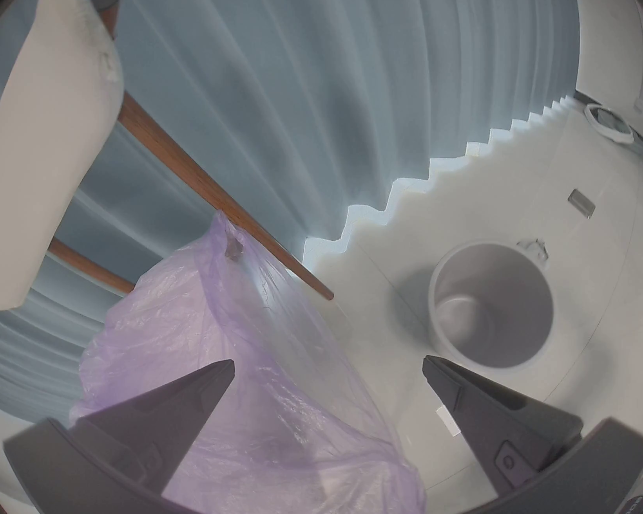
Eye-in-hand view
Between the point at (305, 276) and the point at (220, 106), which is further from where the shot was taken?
The point at (305, 276).
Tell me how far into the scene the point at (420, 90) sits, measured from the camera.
405 mm.
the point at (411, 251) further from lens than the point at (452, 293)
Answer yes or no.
Yes.
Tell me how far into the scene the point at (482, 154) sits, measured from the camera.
658 mm.
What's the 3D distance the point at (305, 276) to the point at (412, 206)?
468 mm.
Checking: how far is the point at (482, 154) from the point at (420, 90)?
488 mm.
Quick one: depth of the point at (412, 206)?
667 mm.
